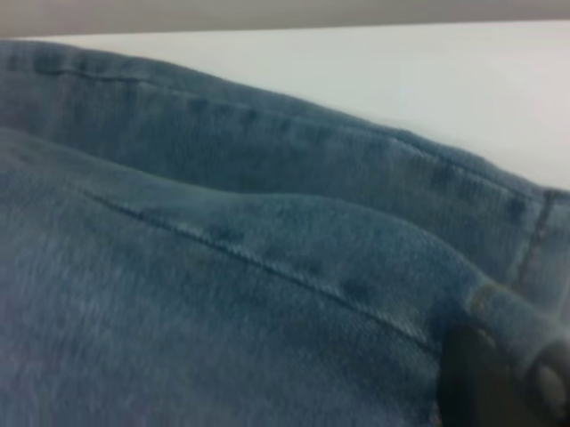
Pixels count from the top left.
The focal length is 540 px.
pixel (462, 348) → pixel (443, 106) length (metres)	0.148
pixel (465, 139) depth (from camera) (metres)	0.226
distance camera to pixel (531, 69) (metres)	0.228
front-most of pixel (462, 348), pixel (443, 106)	pixel (462, 348)
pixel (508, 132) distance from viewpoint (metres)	0.221
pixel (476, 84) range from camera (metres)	0.233
